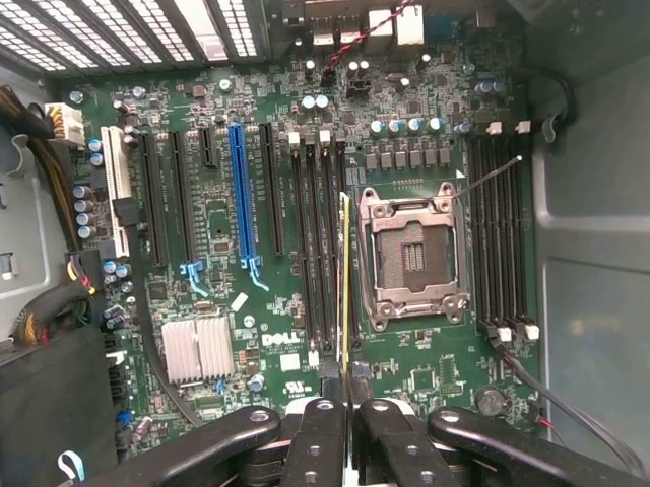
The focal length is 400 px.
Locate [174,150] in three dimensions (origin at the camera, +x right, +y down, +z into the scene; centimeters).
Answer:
(-10.2, -6.7, 27.1)

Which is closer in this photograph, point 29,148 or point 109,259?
point 29,148

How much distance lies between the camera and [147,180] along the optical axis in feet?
0.892

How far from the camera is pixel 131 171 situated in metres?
0.276

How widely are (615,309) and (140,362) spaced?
309 millimetres

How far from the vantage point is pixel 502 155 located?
288 millimetres

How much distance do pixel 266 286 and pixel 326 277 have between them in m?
0.043

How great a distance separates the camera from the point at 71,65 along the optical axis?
252 millimetres

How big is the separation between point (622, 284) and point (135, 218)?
0.296m

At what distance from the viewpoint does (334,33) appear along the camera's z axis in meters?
0.264

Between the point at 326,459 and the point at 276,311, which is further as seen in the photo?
the point at 276,311

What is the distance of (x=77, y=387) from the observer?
227 mm

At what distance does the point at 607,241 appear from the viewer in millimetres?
228

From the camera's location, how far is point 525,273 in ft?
0.958

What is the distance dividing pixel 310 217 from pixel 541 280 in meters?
0.175

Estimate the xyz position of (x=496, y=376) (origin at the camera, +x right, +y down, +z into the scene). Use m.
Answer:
(0.131, 0.098, 0.301)

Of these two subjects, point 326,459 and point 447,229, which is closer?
point 326,459
